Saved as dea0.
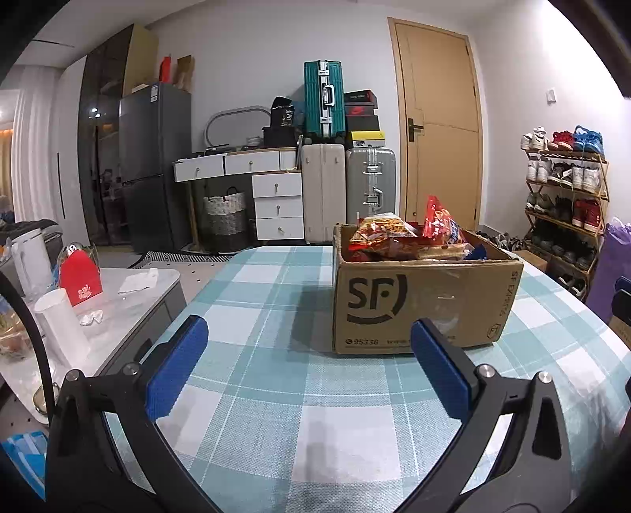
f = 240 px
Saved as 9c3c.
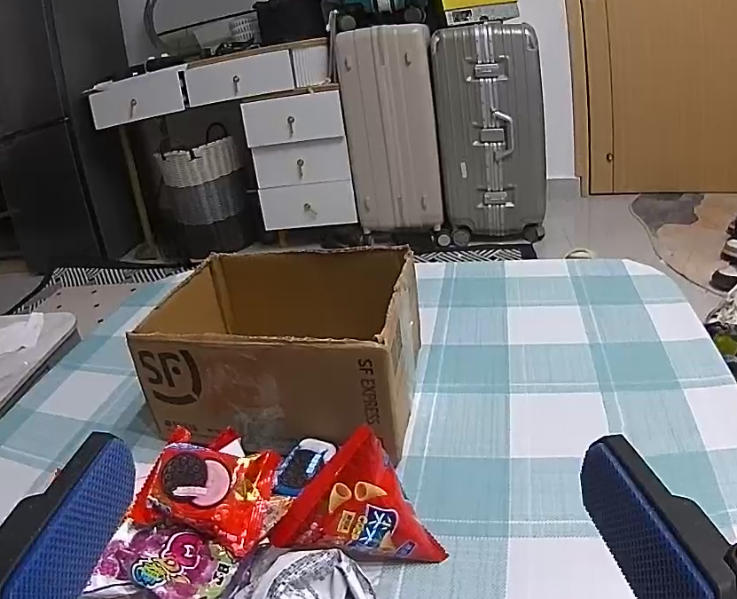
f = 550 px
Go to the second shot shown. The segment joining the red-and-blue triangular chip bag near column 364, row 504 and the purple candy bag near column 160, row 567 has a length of 14 centimetres.
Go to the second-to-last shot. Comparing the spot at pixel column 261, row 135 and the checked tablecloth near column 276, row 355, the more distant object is the spot at pixel column 261, row 135.
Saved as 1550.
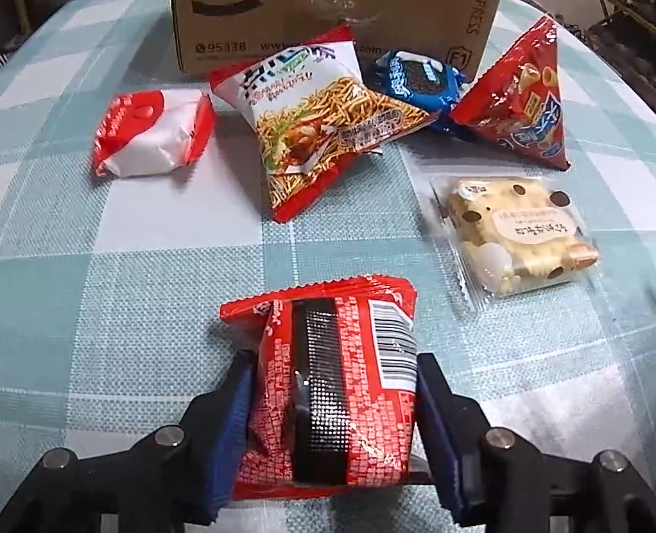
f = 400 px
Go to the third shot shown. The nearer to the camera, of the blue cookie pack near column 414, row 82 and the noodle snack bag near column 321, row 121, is the noodle snack bag.
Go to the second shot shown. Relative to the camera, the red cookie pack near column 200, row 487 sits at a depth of 33 centimetres.
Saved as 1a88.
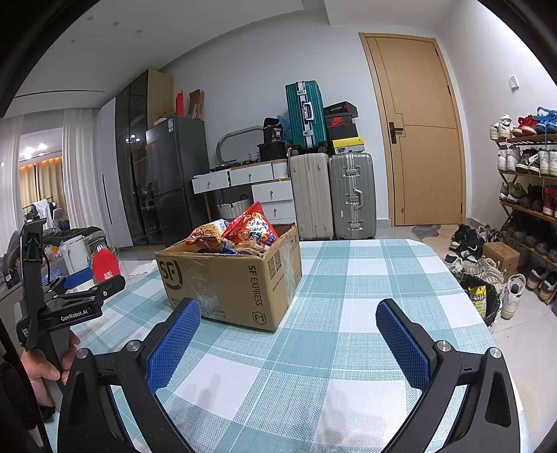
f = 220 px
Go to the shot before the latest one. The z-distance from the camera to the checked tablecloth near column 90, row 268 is 16 centimetres.
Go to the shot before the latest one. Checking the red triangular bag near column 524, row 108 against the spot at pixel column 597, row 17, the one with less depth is the red triangular bag near column 524, row 108.
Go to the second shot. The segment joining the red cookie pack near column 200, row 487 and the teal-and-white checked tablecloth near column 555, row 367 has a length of 35 centimetres.
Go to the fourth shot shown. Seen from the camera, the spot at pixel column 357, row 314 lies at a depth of 30 centimetres.
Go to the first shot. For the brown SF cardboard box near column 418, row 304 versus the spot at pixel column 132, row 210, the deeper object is the spot at pixel column 132, row 210.
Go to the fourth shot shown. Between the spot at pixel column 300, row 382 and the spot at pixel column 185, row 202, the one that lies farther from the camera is the spot at pixel column 185, row 202.
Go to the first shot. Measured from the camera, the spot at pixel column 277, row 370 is 23 centimetres away.
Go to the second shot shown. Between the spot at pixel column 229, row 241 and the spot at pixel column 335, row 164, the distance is 60 centimetres.
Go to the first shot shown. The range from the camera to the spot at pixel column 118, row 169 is 185 centimetres.
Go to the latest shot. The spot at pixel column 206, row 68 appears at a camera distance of 230 centimetres.
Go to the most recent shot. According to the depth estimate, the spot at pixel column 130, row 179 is 259 centimetres from the camera.
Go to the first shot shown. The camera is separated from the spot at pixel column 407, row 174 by 247 centimetres.
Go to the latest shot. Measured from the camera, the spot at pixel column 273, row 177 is 197 centimetres away.
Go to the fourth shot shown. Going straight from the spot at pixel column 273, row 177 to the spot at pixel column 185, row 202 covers 107 centimetres.
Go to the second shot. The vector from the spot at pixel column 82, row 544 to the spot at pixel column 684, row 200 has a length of 274 centimetres.
